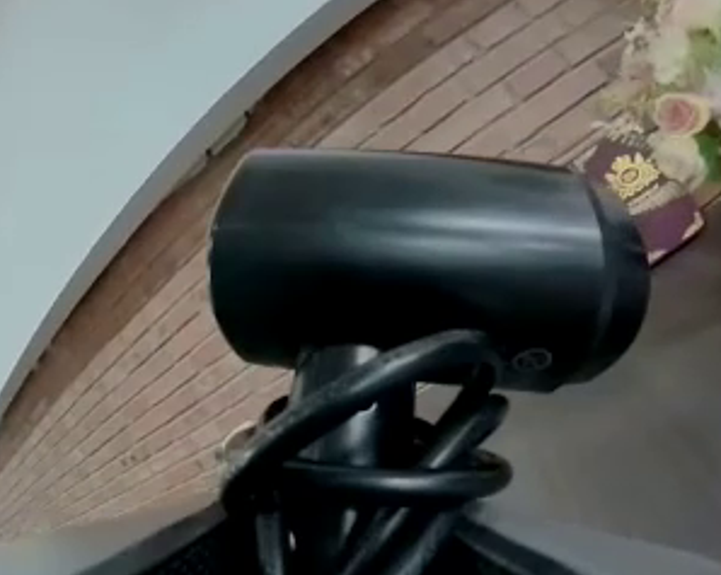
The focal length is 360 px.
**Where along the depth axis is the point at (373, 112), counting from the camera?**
~26.7 in.

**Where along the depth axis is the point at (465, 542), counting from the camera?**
~2.9 in.

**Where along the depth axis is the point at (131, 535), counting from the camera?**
~2.3 in.

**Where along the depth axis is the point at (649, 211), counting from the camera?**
~20.9 in.

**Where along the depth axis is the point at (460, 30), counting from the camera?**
~24.3 in.

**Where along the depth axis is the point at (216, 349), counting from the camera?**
~32.8 in.

